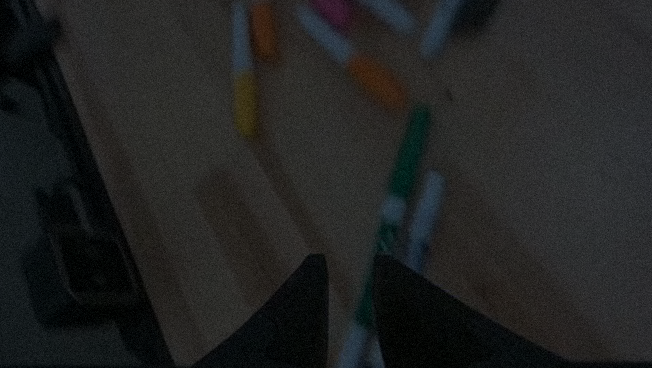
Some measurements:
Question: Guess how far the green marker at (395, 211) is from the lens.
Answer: 20.4 centimetres

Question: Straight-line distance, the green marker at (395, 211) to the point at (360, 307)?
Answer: 4.6 centimetres

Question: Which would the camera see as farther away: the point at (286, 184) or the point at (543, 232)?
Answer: the point at (286, 184)

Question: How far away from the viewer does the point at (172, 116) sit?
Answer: 28.0 centimetres

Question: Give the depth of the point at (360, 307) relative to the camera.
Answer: 20.1 centimetres

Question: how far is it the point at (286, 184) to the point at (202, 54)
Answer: 11.0 centimetres

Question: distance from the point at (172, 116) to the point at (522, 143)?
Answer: 20.2 centimetres

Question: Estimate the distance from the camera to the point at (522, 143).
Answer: 20.3 centimetres

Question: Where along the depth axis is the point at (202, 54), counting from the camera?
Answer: 28.3 centimetres

